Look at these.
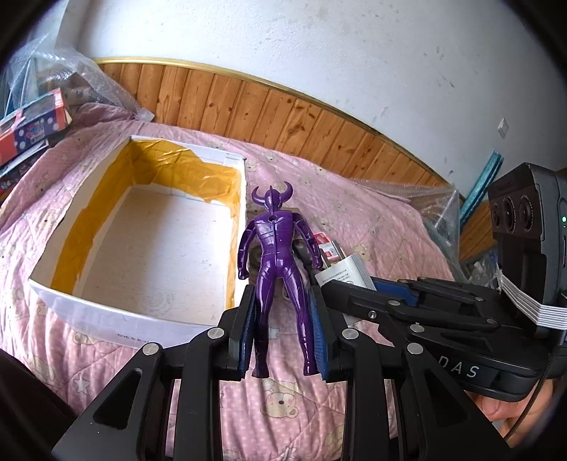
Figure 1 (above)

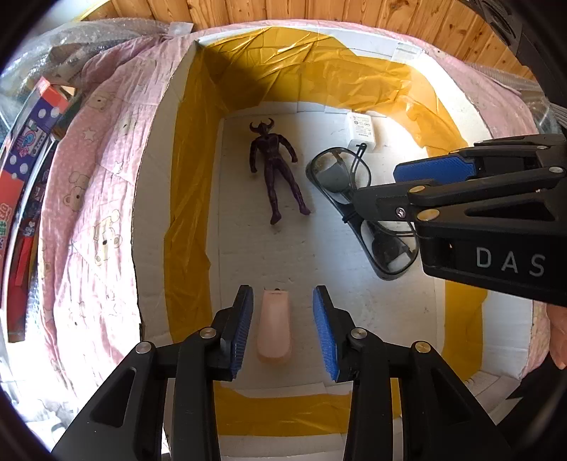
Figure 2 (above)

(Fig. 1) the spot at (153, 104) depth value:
56.0 cm
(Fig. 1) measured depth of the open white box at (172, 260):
30.9 cm
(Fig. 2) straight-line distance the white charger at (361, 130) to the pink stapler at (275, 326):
20.9 cm
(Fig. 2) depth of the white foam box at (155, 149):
10.7 cm
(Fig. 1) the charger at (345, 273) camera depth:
13.4 cm
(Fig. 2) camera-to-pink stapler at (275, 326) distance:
15.3 cm
